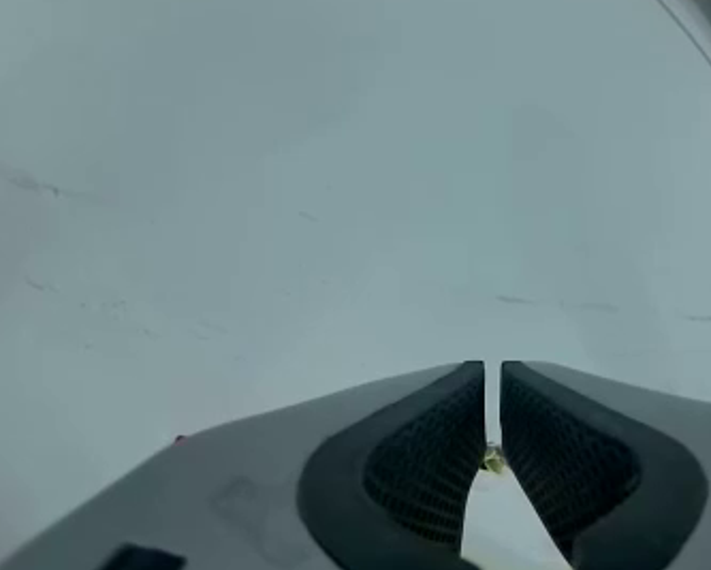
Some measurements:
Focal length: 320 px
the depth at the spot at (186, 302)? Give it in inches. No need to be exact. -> 16
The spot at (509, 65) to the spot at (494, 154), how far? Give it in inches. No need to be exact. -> 7
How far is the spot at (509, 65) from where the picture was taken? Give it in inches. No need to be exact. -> 17
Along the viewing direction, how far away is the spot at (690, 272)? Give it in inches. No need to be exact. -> 24
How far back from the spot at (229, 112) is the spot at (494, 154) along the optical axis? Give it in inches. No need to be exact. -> 3
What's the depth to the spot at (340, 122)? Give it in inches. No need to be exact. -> 16
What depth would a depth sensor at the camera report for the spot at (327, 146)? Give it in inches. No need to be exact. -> 16
